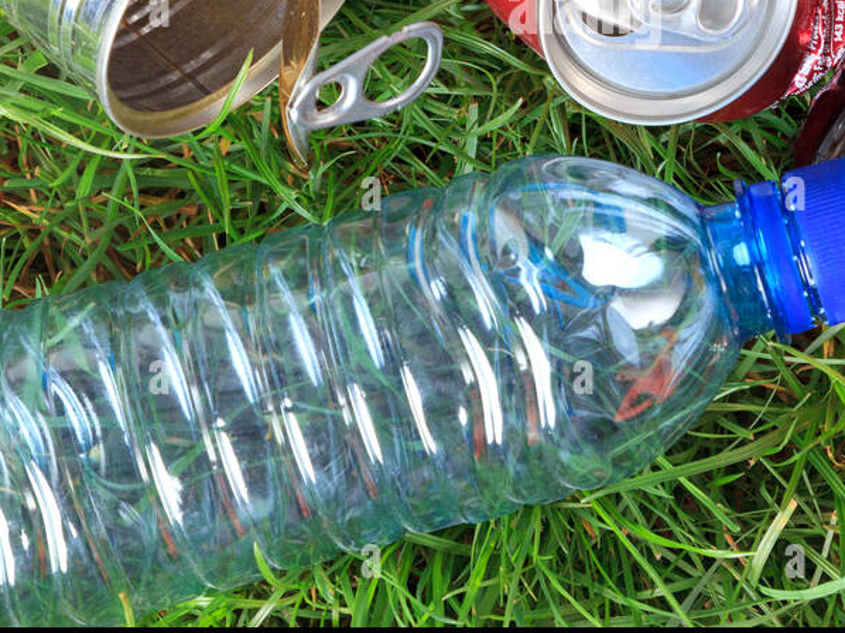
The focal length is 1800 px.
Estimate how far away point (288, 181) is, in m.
0.386
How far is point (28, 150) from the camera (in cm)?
39.7
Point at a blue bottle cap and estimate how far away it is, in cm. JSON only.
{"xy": [834, 240], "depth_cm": 32.3}
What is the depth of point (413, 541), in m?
0.385
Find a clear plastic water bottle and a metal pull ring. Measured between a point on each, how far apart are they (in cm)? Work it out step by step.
Clear plastic water bottle: at (321, 387), depth: about 37.2 cm
Metal pull ring: at (358, 82), depth: about 36.5 cm
Difference across the image: about 6.4 cm
Depth difference = 37.2 - 36.5 = 0.7 cm
Total distance = sqrt(difference across the image^2 + depth difference^2) = sqrt(6.4^2 + 0.7^2) = 6.4 cm
